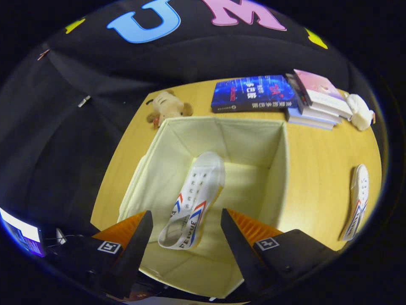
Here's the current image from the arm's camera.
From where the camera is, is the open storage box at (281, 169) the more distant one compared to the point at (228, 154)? Nope.
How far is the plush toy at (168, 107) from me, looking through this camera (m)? 0.460 m.
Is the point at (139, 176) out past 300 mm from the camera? Nope.
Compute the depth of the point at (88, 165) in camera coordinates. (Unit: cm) 69.4 cm.
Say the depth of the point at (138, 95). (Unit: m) 0.788 m.
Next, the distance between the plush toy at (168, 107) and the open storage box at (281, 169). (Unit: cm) 42.6 cm.
